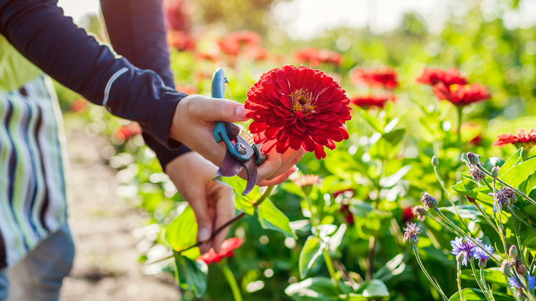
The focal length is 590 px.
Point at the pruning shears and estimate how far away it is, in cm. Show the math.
Pixel: (236, 142)
Edge pixels: (214, 72), (251, 190)
Apparent size = sqrt((251 - 214)^2 + (190 - 72)^2) = 124 px
Physical size ≈ 15.5 cm
Depth = focal length * physical size / apparent size = 590 * 15.5 / 124 = 73.8 cm
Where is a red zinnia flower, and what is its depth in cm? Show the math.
Pixel: (297, 110)
Edge pixels: (245, 102), (350, 117)
Apparent size = sqrt((350 - 245)^2 + (117 - 102)^2) = 106 px
Physical size ≈ 12.6 cm
Depth = focal length * physical size / apparent size = 590 * 12.6 / 106 = 70.1 cm
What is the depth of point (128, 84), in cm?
79.1
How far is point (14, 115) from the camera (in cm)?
108.3
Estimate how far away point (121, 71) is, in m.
0.798
